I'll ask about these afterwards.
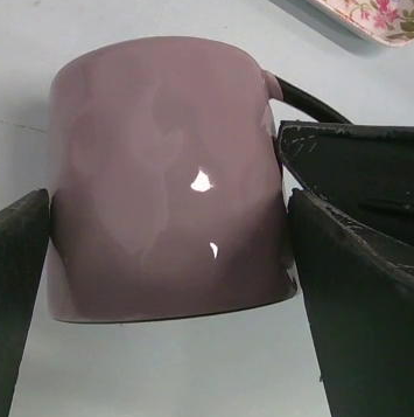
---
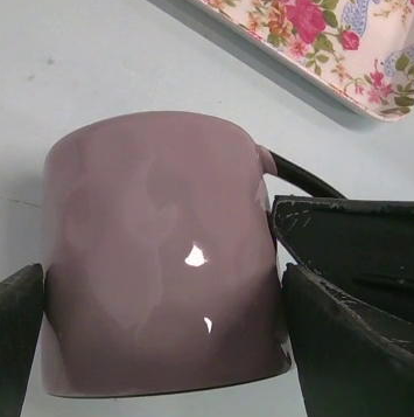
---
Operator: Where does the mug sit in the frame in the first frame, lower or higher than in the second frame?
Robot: higher
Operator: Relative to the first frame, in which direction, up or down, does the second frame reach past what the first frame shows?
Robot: up
